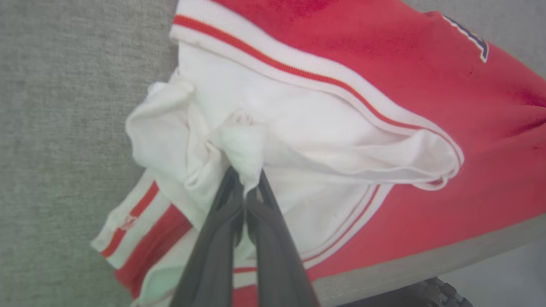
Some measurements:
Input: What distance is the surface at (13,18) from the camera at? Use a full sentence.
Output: In this image, the depth of the surface at (13,18) is roughly 8.4 cm.
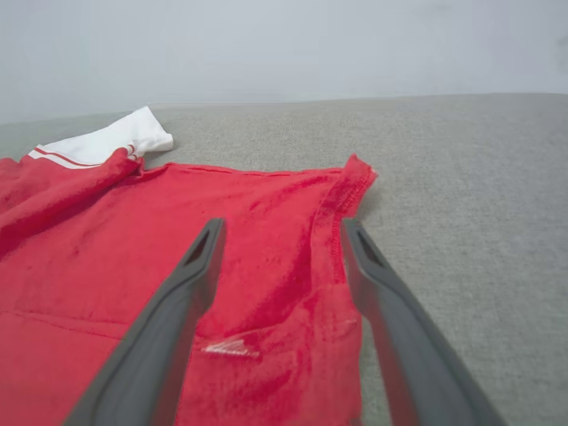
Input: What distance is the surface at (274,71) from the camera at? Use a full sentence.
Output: In this image, the depth of the surface at (274,71) is roughly 52.1 cm.
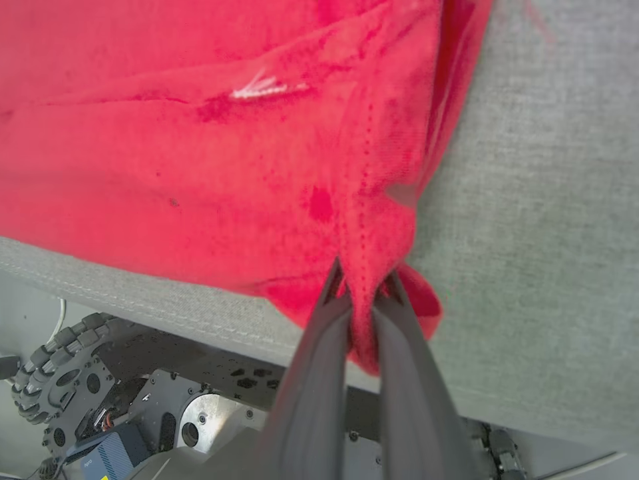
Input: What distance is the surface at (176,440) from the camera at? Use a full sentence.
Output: In this image, the depth of the surface at (176,440) is roughly 40.3 cm.
